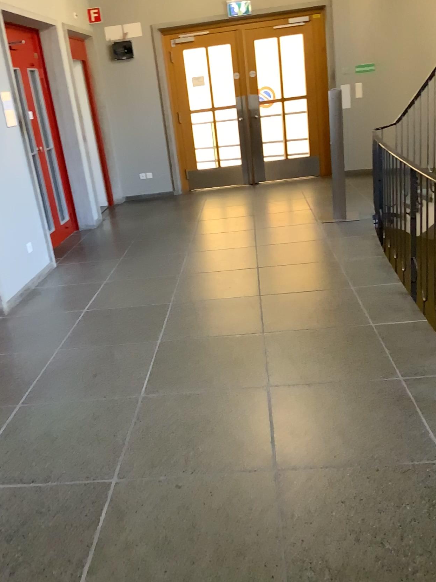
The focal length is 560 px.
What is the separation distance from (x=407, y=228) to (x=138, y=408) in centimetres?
218

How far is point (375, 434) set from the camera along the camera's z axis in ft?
8.33

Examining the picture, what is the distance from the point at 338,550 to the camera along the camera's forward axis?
1962 millimetres

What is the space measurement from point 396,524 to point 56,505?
1.32 metres

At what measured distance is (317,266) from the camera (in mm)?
4749

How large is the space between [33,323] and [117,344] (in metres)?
0.93

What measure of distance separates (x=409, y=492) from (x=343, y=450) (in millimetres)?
341

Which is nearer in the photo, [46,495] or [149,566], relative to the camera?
[149,566]

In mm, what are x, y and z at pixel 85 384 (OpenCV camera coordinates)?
(-765, 540, 3253)

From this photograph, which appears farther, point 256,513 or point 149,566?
point 256,513

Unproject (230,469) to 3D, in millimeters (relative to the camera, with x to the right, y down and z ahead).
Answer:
(53, 757, 2428)

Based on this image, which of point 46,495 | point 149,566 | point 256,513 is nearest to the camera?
point 149,566

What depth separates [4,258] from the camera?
4.56 m

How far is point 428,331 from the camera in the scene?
3.42 metres

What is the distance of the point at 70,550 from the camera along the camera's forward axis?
2085 mm

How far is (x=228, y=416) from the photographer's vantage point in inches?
110

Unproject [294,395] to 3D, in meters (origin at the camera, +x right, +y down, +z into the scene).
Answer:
(0.39, 0.53, 2.92)

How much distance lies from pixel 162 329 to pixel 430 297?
1.75 m

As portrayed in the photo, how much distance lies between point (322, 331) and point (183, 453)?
54.6 inches

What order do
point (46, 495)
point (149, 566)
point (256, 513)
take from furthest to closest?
point (46, 495) > point (256, 513) > point (149, 566)

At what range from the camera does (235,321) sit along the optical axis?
3868 mm

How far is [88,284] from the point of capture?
16.1ft
